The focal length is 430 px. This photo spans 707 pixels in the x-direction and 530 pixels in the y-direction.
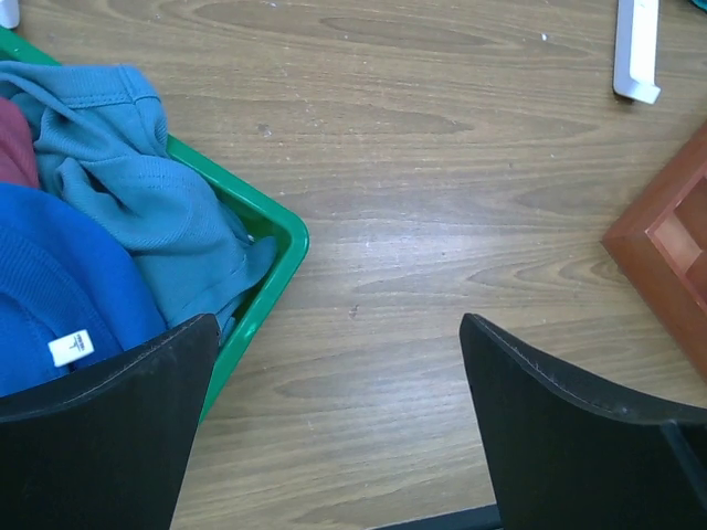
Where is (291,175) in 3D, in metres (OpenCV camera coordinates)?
(-0.049, -0.072, 0.327)

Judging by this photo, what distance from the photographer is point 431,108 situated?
363 millimetres

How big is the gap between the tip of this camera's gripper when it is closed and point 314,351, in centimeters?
17.8

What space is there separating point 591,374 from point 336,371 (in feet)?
0.809

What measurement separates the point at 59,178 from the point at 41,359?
0.089 metres

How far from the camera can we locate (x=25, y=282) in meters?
0.176

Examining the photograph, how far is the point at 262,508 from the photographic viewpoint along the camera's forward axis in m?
0.302

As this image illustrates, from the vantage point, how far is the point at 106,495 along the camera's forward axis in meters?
0.085

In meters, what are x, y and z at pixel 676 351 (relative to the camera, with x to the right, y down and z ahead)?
(0.308, 0.078, 0.411)

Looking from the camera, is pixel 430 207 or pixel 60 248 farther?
pixel 430 207

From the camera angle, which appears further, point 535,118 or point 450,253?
point 535,118

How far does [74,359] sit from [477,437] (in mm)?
291

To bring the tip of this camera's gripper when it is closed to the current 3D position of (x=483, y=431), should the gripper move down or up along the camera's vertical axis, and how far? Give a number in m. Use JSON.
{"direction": "down", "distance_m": 0.028}

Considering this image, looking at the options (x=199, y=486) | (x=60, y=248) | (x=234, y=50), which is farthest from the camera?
(x=234, y=50)

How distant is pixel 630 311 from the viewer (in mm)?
400

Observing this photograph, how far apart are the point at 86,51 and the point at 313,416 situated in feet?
0.993

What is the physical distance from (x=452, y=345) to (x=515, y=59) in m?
0.264

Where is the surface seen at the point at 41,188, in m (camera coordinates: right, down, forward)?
(-0.160, -0.042, 0.217)

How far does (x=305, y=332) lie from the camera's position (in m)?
0.320

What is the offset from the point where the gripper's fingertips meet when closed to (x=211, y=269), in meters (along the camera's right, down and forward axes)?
(-0.076, -0.019, 0.096)

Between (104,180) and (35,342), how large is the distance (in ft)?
0.280

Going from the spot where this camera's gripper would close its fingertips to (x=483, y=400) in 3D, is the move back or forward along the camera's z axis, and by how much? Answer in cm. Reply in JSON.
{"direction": "back", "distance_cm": 2.3}

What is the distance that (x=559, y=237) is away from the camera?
0.386 metres

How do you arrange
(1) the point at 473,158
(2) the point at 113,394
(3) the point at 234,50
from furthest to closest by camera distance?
(1) the point at 473,158 > (3) the point at 234,50 > (2) the point at 113,394

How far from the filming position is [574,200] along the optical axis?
0.394m

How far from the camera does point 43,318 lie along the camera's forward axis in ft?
0.603

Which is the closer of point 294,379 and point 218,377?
point 218,377
